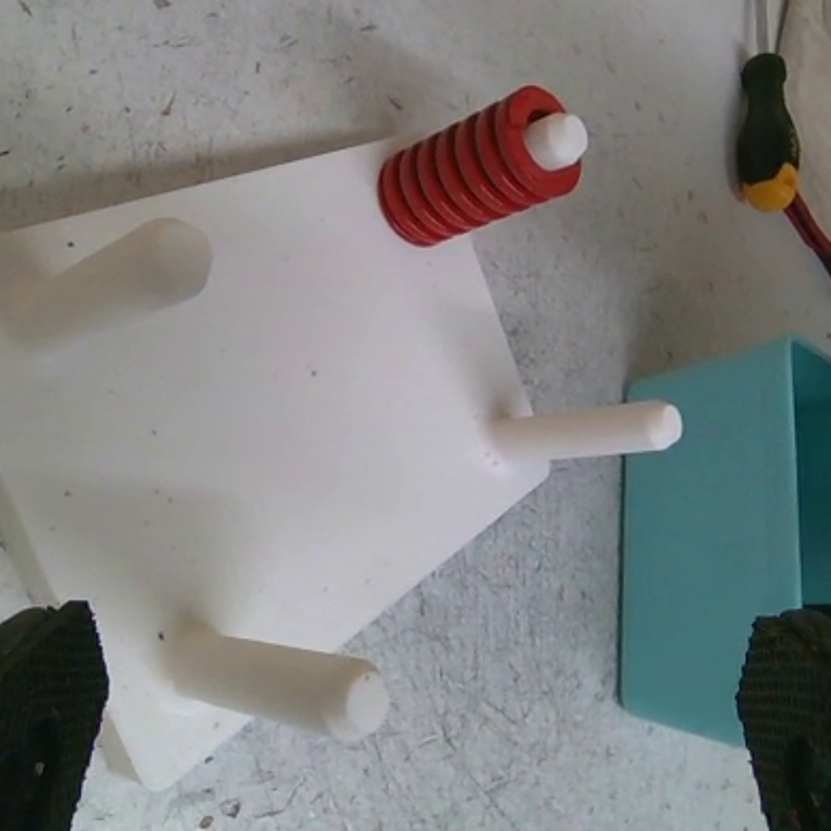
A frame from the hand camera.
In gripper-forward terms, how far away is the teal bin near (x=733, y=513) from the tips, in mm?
Around 171 millimetres forward.
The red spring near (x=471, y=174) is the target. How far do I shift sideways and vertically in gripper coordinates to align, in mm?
It's 9 millimetres right and 22 millimetres up in the gripper's frame.
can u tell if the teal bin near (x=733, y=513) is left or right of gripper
Going by the photo, right.
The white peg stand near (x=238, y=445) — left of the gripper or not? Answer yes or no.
Yes
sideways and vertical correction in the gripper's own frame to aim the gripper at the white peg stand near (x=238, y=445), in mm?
Go 46 millimetres left and 31 millimetres down.
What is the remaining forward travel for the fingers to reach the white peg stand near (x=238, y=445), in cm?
Close to 9.7 centimetres.
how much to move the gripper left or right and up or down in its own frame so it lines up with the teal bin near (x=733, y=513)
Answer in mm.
The in-plane displacement from the gripper axis to the teal bin near (x=733, y=513) amounts to 106 millimetres right and 102 millimetres down.
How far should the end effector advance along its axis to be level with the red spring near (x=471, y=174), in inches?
About 5.8 inches along the axis.
